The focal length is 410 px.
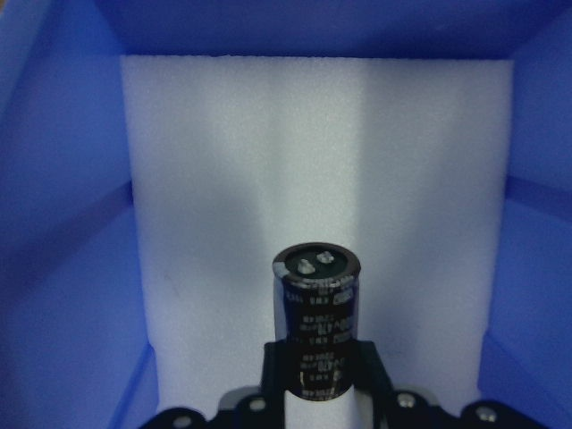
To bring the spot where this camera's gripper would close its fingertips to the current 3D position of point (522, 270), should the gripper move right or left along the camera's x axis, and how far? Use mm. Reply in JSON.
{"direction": "right", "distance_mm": 115}

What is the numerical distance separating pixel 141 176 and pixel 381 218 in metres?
0.134

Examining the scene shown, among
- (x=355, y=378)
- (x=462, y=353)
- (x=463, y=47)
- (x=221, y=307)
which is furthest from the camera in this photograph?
(x=462, y=353)

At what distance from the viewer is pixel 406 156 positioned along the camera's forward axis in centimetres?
22.9

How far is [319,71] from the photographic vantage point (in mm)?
216

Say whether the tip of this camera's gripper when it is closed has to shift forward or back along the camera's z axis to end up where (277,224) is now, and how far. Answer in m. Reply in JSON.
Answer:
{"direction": "forward", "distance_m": 0.074}

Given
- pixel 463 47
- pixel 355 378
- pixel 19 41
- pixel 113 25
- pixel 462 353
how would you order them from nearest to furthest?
pixel 19 41
pixel 355 378
pixel 113 25
pixel 463 47
pixel 462 353

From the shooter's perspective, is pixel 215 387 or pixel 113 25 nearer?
pixel 113 25

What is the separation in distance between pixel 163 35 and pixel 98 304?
0.129 metres

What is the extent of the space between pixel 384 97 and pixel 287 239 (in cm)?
9.4

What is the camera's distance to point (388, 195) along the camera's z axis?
234 mm

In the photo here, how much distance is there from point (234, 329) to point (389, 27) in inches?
7.21

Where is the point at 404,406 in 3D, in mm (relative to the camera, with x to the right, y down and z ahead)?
(30, 52, 109)

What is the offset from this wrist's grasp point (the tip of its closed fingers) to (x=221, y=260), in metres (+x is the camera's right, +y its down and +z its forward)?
(-0.051, -0.032, 0.076)

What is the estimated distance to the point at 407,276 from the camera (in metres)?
0.248

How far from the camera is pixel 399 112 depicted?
223 mm

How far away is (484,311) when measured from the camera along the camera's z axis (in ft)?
0.843

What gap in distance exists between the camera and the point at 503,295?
0.241 m

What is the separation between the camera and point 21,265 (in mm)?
139

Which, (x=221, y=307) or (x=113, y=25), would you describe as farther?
(x=221, y=307)

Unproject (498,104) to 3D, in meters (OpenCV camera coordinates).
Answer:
(0.114, -0.059, 0.227)

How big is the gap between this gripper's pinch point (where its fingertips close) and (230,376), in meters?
0.113

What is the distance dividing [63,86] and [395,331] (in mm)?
219

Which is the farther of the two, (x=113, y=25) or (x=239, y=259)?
(x=239, y=259)

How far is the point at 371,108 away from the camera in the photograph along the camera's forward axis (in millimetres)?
222

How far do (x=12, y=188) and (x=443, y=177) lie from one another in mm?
204

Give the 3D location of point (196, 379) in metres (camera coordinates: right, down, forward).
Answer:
(-0.058, 0.102, 0.252)
